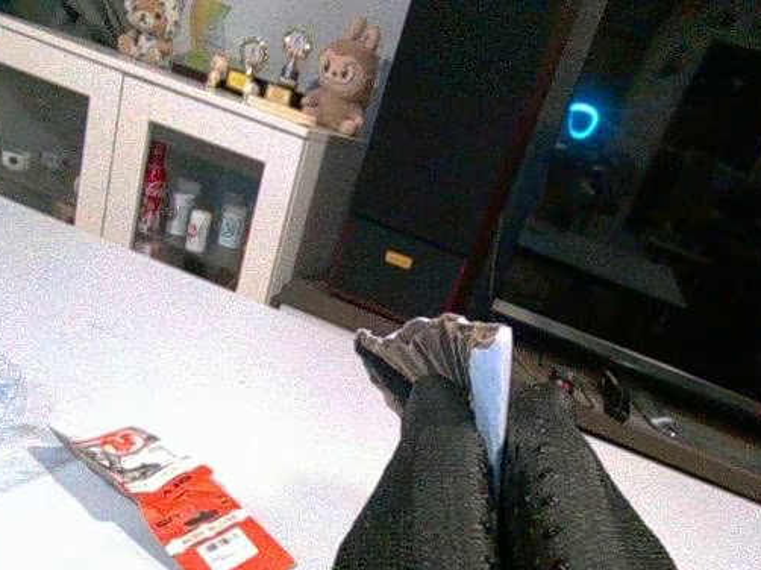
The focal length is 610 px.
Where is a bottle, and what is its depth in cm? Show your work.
Pixel: (155, 185)
Endpoints: (148, 232), (160, 143)
Size in the image = sqrt((160 - 148)**2 + (232 - 143)**2) = 90 px
Real size ~ 17.2 cm
Depth = focal length * real size / size in the image = 610 * 17.2 / 90 = 116.6 cm
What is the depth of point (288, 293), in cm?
114.0
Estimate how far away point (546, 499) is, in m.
0.066
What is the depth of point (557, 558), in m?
0.060
